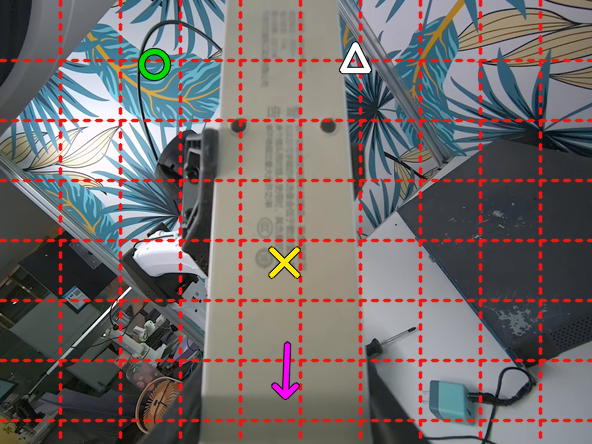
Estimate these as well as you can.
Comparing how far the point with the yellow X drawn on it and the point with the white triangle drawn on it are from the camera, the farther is the point with the white triangle drawn on it.
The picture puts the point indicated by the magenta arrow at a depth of 71 millimeters.
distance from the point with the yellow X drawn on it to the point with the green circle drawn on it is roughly 837 millimeters
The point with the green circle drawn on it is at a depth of 679 millimeters.
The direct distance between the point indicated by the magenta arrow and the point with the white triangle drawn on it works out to 886 millimeters.
